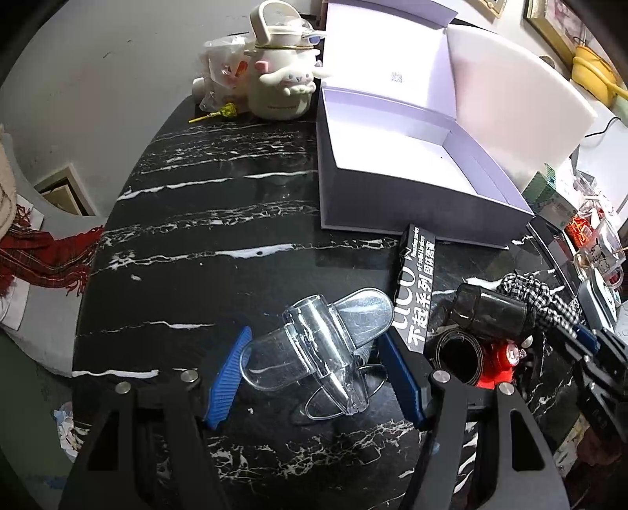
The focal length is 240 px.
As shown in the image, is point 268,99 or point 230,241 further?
point 268,99

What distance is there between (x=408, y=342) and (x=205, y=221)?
177 mm

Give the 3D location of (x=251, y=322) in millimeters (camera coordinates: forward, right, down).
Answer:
(145, -39, 36)

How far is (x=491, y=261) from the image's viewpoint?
20.0 centimetres

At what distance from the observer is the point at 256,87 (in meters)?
0.254

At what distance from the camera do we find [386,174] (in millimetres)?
150

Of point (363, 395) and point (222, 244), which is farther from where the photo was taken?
point (222, 244)

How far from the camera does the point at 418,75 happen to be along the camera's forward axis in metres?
0.262

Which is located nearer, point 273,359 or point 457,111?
point 273,359

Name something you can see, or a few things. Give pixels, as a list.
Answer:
- clear plastic clip [318, 345]

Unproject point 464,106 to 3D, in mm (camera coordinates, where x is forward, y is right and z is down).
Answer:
(269, 245, -258)

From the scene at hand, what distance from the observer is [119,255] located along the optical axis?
6.20 inches

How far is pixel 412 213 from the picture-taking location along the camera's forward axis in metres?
0.179

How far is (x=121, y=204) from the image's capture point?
7.51 inches

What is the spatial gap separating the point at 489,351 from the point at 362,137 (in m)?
0.294

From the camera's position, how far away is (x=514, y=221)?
0.582 feet

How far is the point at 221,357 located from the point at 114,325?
113 millimetres

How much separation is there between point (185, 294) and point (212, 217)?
0.074m
